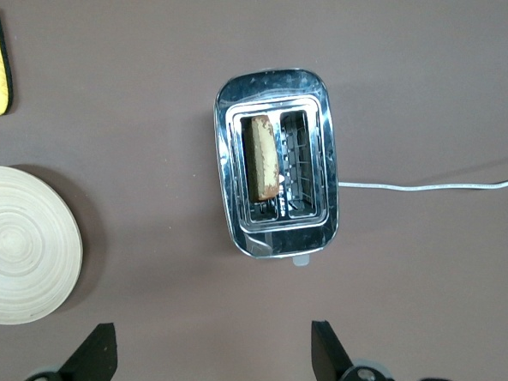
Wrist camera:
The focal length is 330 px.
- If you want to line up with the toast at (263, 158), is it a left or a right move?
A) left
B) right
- B
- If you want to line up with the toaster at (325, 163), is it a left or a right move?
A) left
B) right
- B
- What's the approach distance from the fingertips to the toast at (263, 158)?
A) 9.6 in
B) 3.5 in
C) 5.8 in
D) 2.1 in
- A
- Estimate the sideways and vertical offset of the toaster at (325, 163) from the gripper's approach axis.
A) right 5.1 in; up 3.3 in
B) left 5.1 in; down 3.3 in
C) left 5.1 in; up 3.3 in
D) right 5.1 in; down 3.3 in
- A
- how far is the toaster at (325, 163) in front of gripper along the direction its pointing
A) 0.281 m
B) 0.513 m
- A
